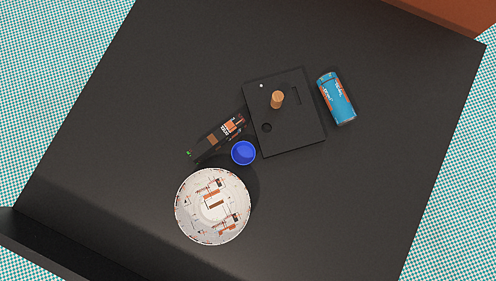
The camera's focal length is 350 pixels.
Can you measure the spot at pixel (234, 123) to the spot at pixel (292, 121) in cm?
15.2 centimetres.
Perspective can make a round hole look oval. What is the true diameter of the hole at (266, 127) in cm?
2.6 centimetres.
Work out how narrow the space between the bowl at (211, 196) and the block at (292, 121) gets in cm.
8.6 centimetres.
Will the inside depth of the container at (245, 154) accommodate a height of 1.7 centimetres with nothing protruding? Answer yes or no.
Yes.
